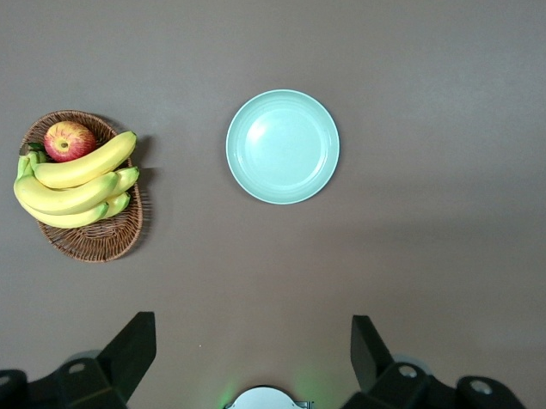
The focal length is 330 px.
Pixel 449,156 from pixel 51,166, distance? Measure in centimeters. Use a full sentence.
A string stretched from pixel 449,156 to pixel 51,166 would measure 69.0 cm.
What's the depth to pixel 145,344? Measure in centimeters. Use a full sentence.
Along the camera's viewing axis, pixel 145,344 is 13.9 cm out.
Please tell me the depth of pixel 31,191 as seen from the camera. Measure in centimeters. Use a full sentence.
Pixel 31,191 appears at a camera distance of 54.1 cm.
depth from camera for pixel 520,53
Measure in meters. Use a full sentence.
From the viewpoint of this photo, pixel 520,53 is 0.569 m away.
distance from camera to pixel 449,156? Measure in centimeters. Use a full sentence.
Seen from the camera, pixel 449,156 lies at a depth of 60.4 cm.
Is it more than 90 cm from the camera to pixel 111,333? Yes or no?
No
